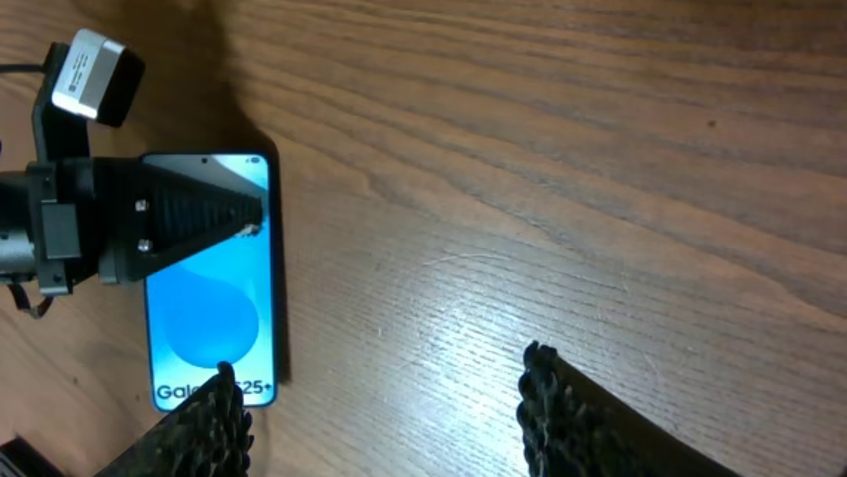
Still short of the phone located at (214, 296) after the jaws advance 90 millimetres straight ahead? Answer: Yes.
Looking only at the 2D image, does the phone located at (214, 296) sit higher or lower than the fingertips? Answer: Higher.
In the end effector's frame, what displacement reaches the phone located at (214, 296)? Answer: 0.093 metres to the left / 0.087 metres down / 0.175 metres forward.
